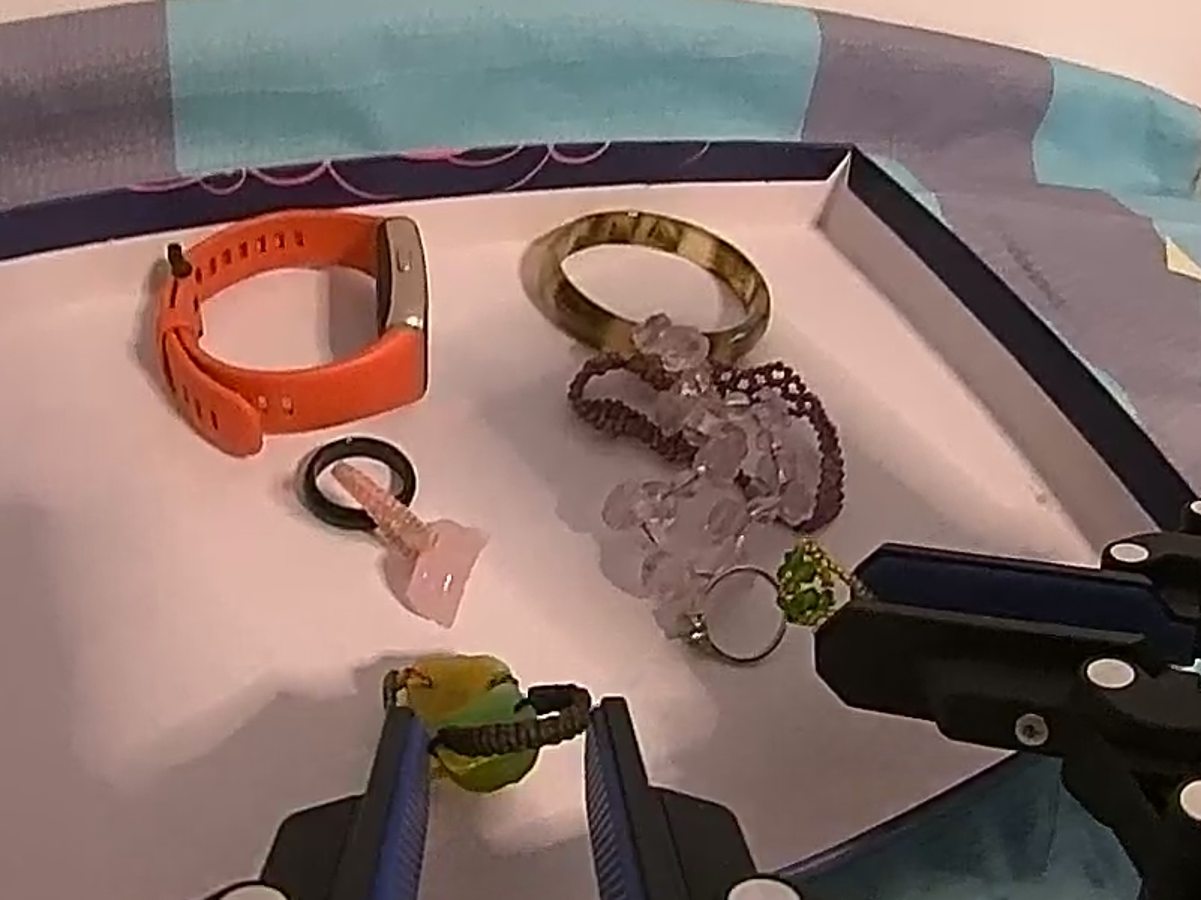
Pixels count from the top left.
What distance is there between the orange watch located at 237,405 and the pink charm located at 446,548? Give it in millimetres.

About 49 millimetres apart.

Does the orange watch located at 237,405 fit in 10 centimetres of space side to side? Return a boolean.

True

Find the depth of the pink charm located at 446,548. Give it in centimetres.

That's 16.7 centimetres.

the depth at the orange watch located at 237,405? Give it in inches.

The orange watch located at 237,405 sits about 6.8 inches away.

